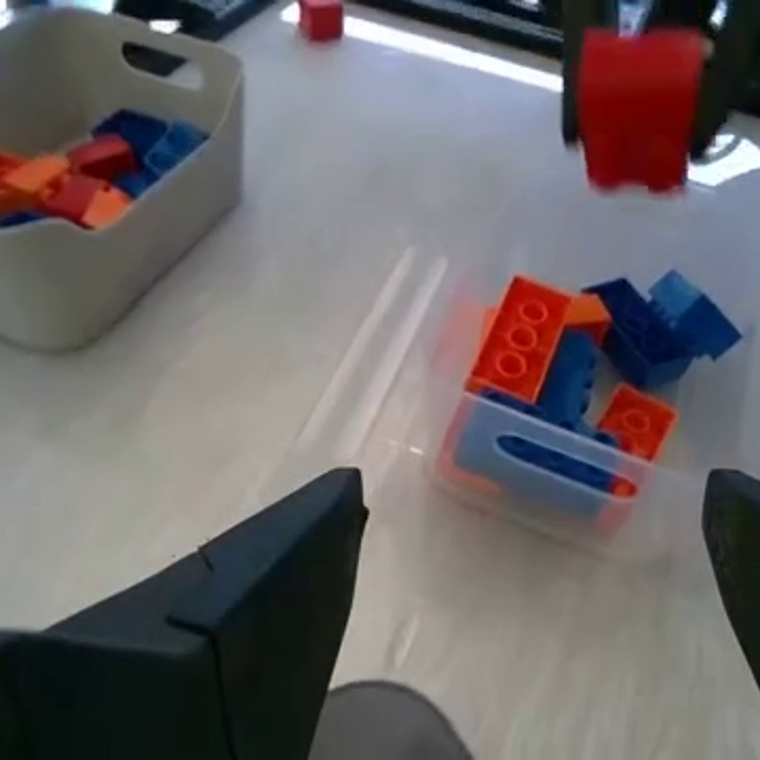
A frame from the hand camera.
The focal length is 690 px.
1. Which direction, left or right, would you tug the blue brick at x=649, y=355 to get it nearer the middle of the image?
Left.
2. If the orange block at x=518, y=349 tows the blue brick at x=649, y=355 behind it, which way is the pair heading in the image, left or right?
Left.
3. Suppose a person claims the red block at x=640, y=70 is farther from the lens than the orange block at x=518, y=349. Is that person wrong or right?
Wrong.
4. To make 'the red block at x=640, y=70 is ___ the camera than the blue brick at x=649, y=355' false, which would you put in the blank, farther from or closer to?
Farther from.
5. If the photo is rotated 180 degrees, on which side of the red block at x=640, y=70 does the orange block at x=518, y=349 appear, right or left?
Right.
